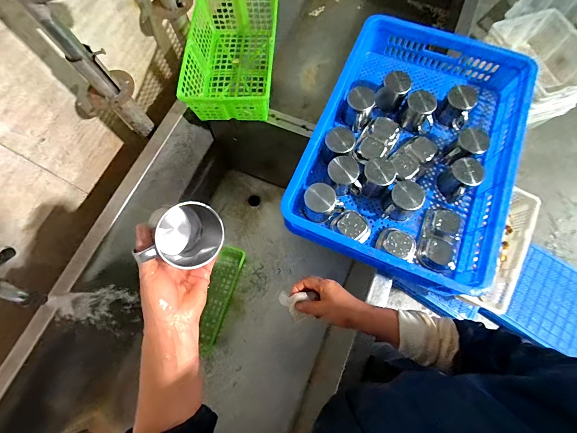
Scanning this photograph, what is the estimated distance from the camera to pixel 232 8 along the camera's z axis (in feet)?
2.467

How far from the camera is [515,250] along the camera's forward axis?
3.140 ft

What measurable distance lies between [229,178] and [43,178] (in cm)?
51.1

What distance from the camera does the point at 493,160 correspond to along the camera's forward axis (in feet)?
1.973

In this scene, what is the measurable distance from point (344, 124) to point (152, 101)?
60.9cm

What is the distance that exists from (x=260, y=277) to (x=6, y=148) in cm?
72.4

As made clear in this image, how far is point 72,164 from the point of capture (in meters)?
0.721

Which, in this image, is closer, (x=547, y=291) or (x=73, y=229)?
(x=73, y=229)

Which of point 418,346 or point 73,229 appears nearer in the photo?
point 418,346

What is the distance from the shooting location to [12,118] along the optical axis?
559 millimetres

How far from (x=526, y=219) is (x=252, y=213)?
998 mm

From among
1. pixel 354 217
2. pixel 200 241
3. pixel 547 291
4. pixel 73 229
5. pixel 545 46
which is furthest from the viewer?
pixel 545 46

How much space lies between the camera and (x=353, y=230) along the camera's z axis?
598 millimetres

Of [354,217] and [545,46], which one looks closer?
[354,217]

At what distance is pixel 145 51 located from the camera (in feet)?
2.594

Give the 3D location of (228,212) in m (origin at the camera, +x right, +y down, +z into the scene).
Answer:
(-0.220, -0.015, 1.017)

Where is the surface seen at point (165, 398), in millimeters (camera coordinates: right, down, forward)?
(-127, 188, 287)

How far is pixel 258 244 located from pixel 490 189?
704 mm

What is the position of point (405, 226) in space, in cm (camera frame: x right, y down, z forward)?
(26.1, 2.2, 61.8)

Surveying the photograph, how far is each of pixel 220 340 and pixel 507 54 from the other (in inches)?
43.10

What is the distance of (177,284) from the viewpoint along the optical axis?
33.3 centimetres

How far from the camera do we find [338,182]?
1.946 feet

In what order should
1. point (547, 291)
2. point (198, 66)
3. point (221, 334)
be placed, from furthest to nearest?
1. point (547, 291)
2. point (221, 334)
3. point (198, 66)
